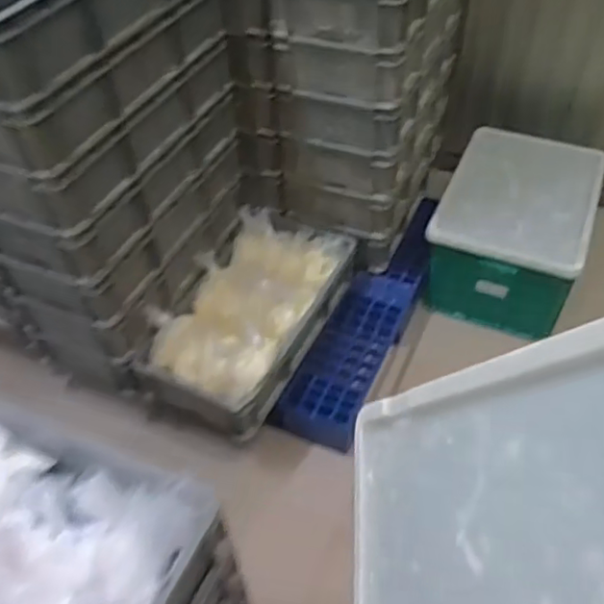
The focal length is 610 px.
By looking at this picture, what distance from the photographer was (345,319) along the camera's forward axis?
1.82 metres

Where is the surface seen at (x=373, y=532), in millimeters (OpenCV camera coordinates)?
(84, 270, 712)

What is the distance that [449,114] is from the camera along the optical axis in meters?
2.54

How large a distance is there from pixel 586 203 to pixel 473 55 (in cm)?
86.3

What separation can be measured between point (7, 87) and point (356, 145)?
93.5cm

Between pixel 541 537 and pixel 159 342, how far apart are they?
1262 millimetres

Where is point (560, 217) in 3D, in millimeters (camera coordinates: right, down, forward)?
(755, -246, 1775)

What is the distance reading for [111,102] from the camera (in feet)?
4.02

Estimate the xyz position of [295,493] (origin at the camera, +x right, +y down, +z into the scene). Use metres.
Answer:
(-0.017, 0.536, 1.695)

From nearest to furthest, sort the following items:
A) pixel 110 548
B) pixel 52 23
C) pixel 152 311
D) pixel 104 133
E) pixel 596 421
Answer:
1. pixel 596 421
2. pixel 110 548
3. pixel 52 23
4. pixel 104 133
5. pixel 152 311

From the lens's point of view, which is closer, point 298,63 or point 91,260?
point 91,260

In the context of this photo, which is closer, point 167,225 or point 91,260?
point 91,260

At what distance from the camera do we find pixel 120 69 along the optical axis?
1.23 m

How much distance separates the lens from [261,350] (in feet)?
4.89

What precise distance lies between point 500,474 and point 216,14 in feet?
4.43

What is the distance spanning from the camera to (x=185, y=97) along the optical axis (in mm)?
1479

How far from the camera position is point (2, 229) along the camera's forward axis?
1384 millimetres

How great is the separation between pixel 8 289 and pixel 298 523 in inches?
39.28

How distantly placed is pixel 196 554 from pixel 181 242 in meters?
0.99

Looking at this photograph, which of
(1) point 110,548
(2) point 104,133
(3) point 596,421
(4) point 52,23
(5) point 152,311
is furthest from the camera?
(5) point 152,311

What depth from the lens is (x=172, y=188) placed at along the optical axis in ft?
5.07

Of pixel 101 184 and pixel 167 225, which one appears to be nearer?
pixel 101 184

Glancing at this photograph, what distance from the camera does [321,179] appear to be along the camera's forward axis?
180.3 centimetres
